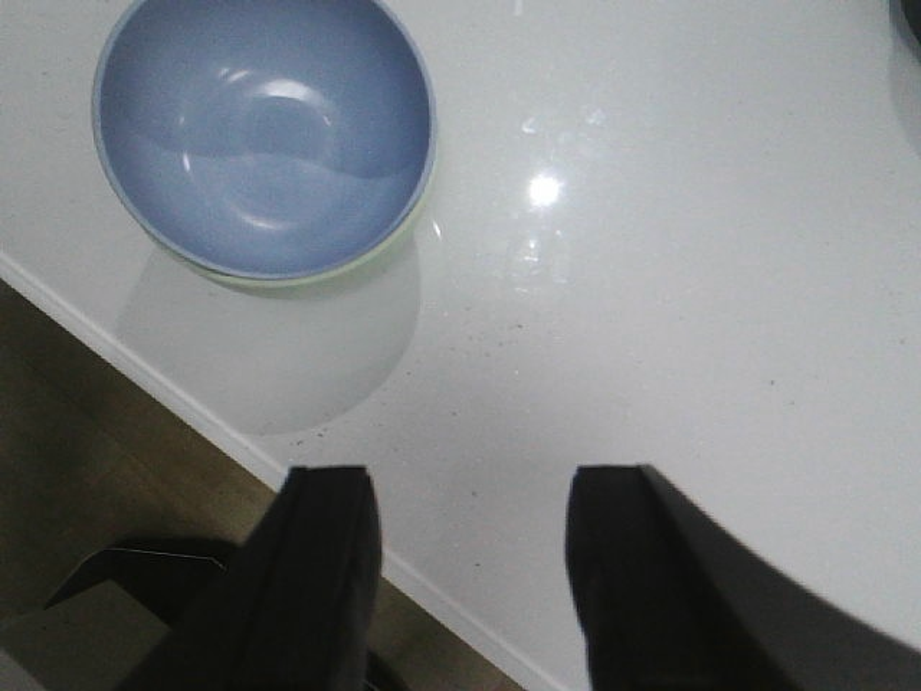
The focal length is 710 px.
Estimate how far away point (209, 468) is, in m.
1.023
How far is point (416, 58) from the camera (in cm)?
30.6
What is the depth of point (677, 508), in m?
0.092
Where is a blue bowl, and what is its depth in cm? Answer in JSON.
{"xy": [264, 125], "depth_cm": 34.8}
